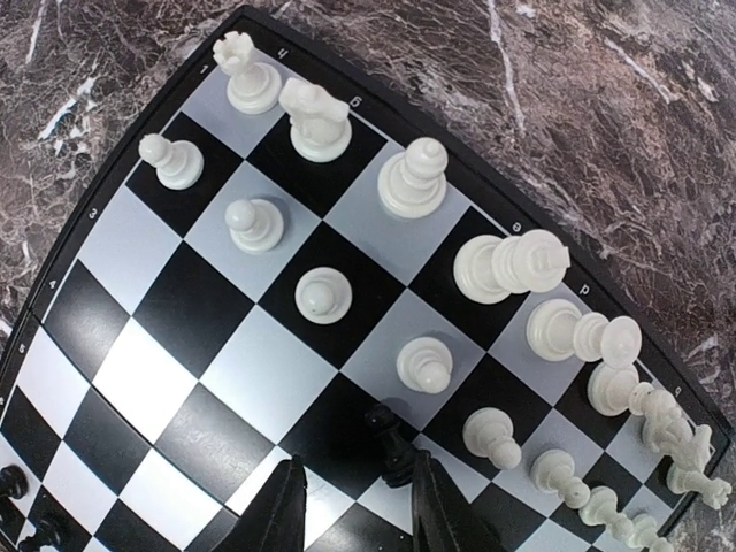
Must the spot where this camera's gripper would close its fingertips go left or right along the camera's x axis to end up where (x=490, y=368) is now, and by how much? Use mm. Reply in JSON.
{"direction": "right", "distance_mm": 40}

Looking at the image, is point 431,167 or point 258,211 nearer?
point 431,167

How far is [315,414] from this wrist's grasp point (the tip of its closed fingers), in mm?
26

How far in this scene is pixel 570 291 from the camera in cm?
11.3

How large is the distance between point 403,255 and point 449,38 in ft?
0.302

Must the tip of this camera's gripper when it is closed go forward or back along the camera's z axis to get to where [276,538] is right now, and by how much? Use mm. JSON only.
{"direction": "back", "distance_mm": 27}

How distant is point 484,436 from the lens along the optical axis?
104 millimetres

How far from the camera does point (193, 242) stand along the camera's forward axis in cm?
11.5

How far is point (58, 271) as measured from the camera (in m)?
0.116

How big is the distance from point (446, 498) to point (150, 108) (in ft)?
0.477

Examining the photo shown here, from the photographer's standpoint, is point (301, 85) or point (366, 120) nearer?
point (301, 85)

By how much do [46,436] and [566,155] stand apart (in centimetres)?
23.2

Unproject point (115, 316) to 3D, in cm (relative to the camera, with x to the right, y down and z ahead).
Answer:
(-8.1, 1.3, 11.5)

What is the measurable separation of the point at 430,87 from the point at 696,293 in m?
0.145

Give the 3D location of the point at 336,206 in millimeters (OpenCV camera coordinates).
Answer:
(-6, -21, 115)

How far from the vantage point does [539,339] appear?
106 mm

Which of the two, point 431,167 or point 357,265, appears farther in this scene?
point 357,265

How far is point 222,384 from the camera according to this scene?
0.114 metres

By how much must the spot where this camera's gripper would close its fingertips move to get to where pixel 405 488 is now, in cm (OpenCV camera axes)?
(1.5, 1.5, 1.9)

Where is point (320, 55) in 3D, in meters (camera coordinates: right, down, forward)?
(-0.012, -0.072, 0.115)

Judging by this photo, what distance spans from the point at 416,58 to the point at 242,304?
4.28 inches

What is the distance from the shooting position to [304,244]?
4.51 inches

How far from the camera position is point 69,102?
13.4 centimetres

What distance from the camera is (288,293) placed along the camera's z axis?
0.375 feet

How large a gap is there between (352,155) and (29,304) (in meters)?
0.134
